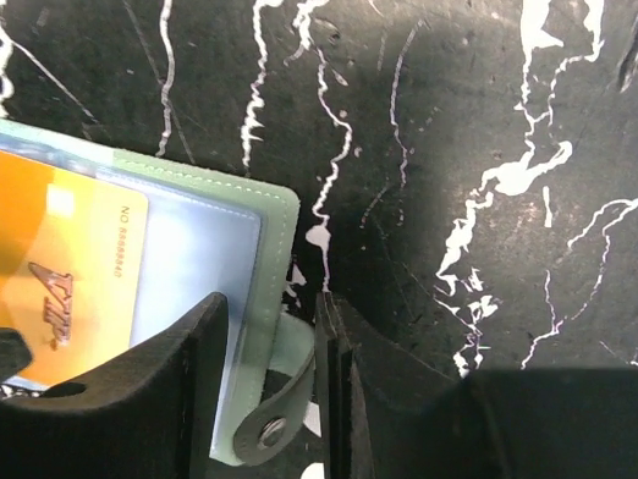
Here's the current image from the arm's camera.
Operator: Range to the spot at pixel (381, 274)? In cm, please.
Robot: Its depth is about 14.6 cm.
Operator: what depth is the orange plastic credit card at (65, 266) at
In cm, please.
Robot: Roughly 15.3 cm from the viewpoint.
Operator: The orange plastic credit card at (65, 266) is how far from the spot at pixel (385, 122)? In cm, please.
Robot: Roughly 11.1 cm.
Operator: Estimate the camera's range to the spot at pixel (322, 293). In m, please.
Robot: Roughly 0.141 m.
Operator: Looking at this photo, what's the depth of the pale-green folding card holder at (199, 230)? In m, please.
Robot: Estimated at 0.146 m.
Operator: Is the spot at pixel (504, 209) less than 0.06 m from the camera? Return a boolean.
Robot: false
